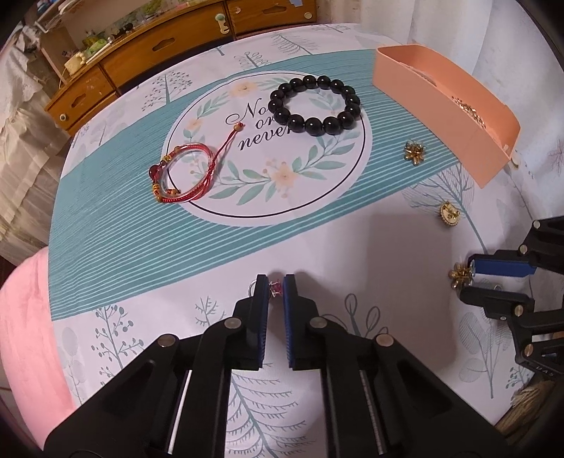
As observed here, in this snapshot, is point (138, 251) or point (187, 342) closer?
point (187, 342)

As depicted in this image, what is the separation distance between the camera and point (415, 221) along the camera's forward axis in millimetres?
135

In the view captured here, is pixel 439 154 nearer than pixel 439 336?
No

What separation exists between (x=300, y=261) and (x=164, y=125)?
216mm

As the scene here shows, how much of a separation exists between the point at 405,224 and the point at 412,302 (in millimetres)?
55

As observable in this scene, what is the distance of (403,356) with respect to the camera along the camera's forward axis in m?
0.055

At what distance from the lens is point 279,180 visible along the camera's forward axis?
16.1 centimetres

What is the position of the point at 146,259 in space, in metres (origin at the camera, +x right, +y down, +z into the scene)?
(-0.105, 0.031, 0.150)

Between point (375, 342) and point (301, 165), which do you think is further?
point (301, 165)

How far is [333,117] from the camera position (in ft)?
0.541

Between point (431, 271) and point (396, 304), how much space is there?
0.036 meters

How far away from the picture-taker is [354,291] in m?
0.124

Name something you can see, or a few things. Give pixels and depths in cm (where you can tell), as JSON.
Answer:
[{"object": "black bead bracelet", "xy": [315, 105]}, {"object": "pink stone", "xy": [276, 287], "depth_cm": 13.0}, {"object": "red cord bracelet", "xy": [183, 175]}]

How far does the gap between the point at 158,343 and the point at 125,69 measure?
3.029 feet

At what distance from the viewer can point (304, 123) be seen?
17.0 cm

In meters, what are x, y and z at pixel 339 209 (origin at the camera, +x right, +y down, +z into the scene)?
(0.044, -0.008, 0.146)

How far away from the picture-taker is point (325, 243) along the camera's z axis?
0.138 m

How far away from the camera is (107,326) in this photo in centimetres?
13.0
